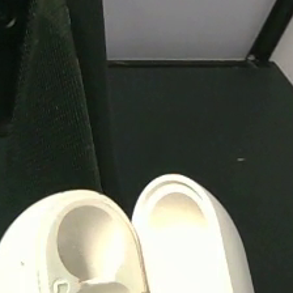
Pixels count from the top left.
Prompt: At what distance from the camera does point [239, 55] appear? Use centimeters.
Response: 101.4 cm

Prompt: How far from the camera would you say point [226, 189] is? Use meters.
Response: 0.703 m

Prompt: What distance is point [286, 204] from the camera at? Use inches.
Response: 28.2 in

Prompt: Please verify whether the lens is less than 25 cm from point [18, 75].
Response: yes

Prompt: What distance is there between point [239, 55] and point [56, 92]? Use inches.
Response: 35.3 in

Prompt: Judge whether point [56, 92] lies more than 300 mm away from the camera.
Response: no

